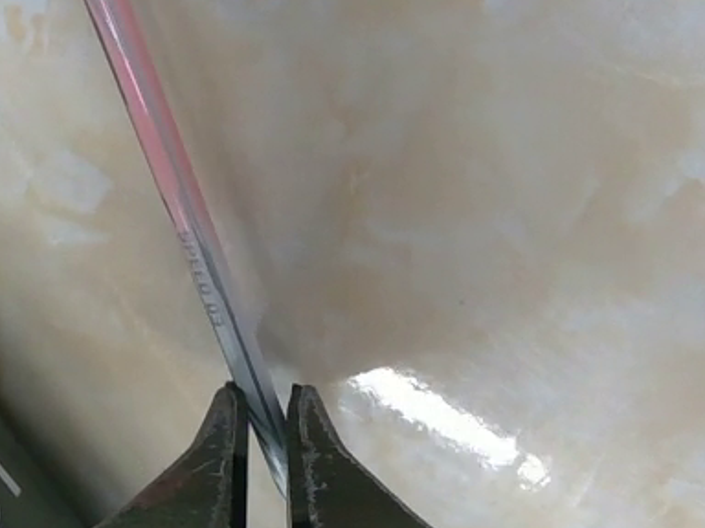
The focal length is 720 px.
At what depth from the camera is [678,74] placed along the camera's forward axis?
11.6 centimetres

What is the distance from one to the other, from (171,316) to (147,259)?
0.01m

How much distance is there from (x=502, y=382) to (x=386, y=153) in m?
0.05

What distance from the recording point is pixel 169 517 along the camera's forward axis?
0.08 meters

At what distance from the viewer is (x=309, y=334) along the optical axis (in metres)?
0.15

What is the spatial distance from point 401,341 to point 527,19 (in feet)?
0.21

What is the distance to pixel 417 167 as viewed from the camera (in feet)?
0.43

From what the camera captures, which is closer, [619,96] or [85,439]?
[619,96]

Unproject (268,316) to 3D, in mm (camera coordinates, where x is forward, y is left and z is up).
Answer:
(150, 18, -11)

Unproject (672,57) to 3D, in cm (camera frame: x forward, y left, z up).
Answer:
(11.5, -4.9, 3.1)

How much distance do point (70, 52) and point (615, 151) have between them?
0.10m

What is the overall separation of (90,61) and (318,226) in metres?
0.05

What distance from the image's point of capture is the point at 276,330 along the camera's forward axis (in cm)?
15.1

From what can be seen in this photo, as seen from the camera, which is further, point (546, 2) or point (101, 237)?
point (101, 237)

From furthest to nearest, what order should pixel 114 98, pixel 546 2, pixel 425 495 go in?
pixel 425 495 > pixel 114 98 > pixel 546 2

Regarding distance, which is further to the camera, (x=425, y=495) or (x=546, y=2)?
(x=425, y=495)

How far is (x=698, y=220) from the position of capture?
0.409 ft

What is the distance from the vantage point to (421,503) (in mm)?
163

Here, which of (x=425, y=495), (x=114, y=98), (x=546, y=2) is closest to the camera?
(x=546, y=2)

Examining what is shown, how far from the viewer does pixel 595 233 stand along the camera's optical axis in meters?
0.13

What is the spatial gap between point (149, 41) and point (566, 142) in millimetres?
75

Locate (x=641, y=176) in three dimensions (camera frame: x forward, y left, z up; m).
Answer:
(0.123, -0.047, 0.014)

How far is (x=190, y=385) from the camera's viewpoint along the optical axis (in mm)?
162
